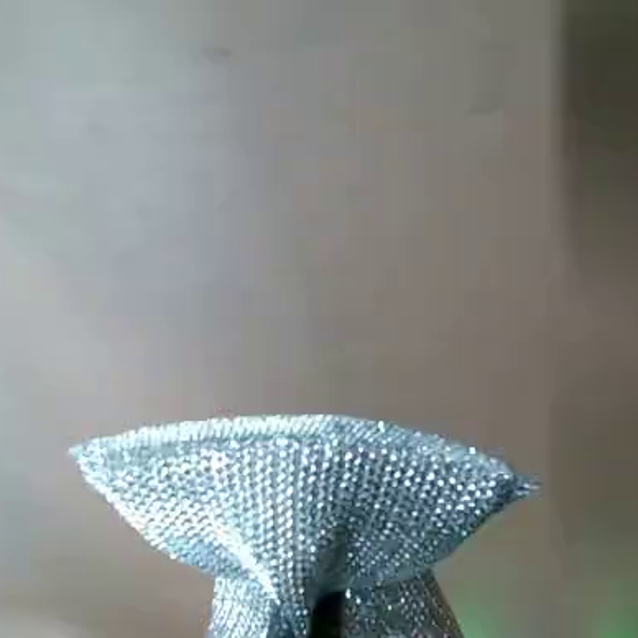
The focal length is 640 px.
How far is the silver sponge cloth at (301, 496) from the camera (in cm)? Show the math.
Physical span ≈ 4.4 cm
Opposite edges: (296, 636), (305, 416)
Span in the image = √((305 − 296)² + (636 − 416)²) = 220 px
Distance = focal length × physical span / span in the image = 640 × 4.4 / 220 = 12.8 cm
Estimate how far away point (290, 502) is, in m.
0.125
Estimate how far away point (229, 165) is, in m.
0.227
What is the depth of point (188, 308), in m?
0.280
